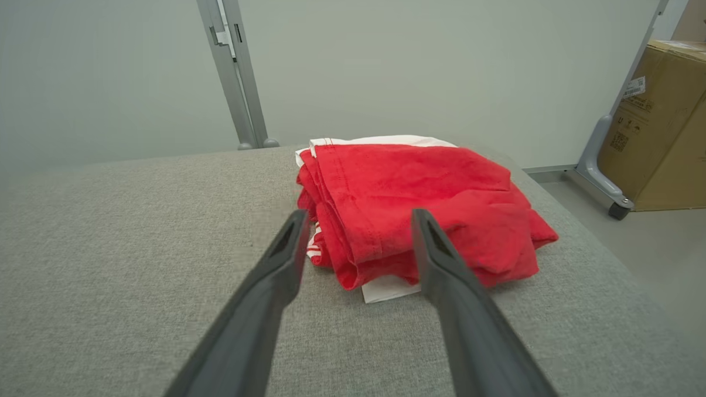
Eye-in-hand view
Seen from the camera, the surface at (299, 123) lies at a depth of 669 millimetres.
Depth comparison of the surface at (184, 191) and the surface at (577, 181): the farther is the surface at (577, 181).
The estimated depth of the surface at (525, 316) from the camera is 199 millimetres.
The surface at (633, 353) sits 177 millimetres from the camera.
The surface at (68, 334) is at a depth of 183 millimetres.
Looking through the camera, the surface at (287, 330) is about 192 millimetres away.
The Euclidean distance from the surface at (525, 316) to the surface at (68, 334) measures 311 millimetres.
